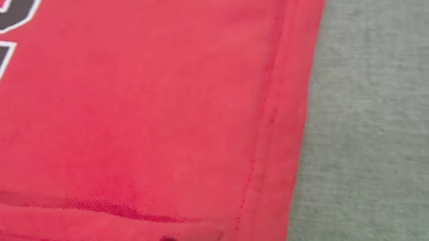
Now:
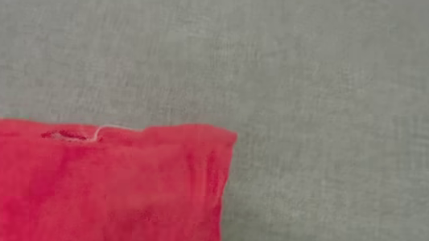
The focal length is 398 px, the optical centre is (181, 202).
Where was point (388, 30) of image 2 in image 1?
out of view
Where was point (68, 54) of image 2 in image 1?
out of view
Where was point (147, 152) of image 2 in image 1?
out of view
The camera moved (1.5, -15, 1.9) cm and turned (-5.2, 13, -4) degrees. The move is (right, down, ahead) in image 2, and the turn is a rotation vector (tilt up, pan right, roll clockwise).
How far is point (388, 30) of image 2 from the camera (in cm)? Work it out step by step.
In image 1: out of view, so can't triangulate
Depth ≈ 21.7 cm
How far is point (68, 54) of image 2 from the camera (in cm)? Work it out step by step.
In image 1: out of view, so can't triangulate
Depth ≈ 19.4 cm
